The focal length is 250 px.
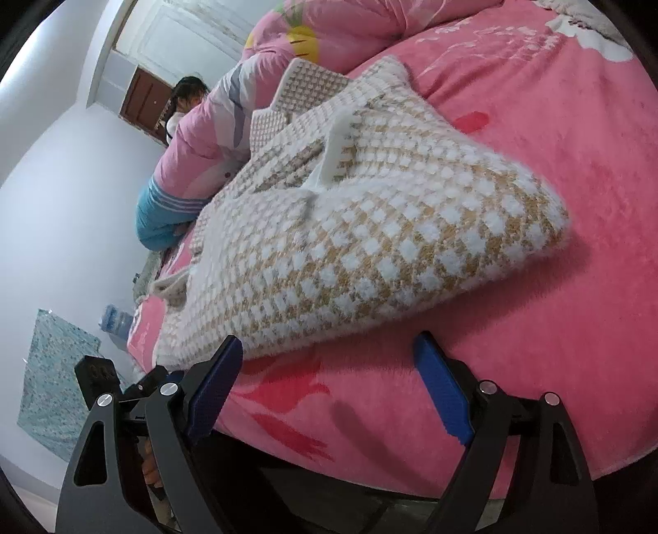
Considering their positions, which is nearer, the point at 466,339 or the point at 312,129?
the point at 466,339

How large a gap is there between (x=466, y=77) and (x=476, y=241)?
0.210m

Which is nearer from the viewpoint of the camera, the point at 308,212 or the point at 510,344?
the point at 510,344

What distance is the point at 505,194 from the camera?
0.072m

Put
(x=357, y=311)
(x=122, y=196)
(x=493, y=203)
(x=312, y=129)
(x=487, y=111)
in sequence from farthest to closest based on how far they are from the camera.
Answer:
1. (x=122, y=196)
2. (x=312, y=129)
3. (x=487, y=111)
4. (x=357, y=311)
5. (x=493, y=203)

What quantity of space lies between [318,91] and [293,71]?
0.058 m

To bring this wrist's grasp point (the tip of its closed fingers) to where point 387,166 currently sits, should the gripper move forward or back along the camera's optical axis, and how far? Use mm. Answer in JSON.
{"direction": "forward", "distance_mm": 22}

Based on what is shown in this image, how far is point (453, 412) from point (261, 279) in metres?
0.107

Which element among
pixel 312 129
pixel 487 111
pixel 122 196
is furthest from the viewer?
pixel 122 196

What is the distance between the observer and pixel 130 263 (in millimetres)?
1870

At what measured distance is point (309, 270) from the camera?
111mm

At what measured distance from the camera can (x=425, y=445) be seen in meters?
0.084

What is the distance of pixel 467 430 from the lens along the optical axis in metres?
0.057

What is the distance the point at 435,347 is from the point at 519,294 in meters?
0.043

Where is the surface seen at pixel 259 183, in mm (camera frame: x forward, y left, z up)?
(279, 79, 104)

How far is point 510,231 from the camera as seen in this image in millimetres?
70

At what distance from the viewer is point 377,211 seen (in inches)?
4.35

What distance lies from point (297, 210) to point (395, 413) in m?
0.120

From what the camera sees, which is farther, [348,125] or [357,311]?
[348,125]

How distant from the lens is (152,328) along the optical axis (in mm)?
579

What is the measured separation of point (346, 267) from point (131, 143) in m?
3.427

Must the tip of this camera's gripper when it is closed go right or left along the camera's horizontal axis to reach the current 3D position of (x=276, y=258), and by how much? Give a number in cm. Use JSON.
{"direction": "left", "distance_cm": 2.6}

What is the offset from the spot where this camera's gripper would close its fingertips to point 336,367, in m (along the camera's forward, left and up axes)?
(0.007, -0.005, -0.018)

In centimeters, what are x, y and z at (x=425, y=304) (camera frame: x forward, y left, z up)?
(9.6, -4.0, -1.3)

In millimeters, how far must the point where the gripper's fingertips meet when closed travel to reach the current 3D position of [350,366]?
19

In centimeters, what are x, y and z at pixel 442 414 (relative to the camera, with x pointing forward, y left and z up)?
(7.4, -4.2, -5.2)

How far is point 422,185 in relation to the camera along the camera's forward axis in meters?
0.108
